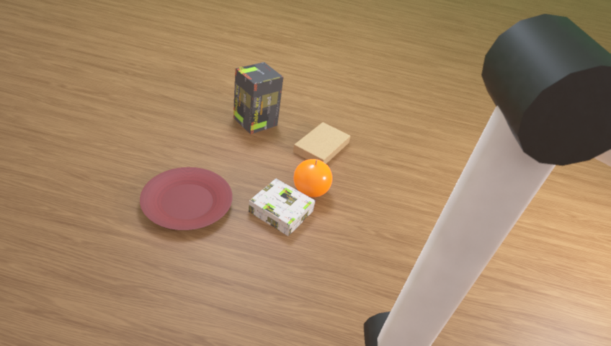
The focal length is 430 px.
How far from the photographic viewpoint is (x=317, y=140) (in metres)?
0.90

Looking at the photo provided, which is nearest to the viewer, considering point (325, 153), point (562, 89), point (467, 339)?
point (562, 89)

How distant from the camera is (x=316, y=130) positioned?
92.4cm

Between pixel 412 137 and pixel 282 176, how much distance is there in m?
0.35

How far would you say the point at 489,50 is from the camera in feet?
0.81

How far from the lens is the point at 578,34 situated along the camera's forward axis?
0.21m

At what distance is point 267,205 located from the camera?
722mm

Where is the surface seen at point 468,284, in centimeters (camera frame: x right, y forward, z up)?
(11.9, 31.1, -8.1)

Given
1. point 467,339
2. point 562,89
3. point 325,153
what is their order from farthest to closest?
point 325,153, point 467,339, point 562,89

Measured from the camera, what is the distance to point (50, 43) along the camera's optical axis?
3.546ft

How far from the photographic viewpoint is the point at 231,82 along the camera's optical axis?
1065 mm

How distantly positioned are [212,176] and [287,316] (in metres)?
0.30

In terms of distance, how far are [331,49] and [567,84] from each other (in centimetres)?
115.5

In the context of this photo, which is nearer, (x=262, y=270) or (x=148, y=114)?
(x=262, y=270)

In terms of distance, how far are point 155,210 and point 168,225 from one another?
44 mm

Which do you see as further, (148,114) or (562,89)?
(148,114)

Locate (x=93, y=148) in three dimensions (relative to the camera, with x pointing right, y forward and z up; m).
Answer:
(-0.401, 0.808, 0.046)

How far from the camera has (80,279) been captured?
60.1 centimetres

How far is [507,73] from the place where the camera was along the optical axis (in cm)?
22.5

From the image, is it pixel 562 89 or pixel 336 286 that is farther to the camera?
pixel 336 286

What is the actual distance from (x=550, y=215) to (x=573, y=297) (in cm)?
19.7

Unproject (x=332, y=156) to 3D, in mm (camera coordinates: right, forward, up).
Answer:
(56, 887, 35)

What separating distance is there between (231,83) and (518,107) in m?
0.92
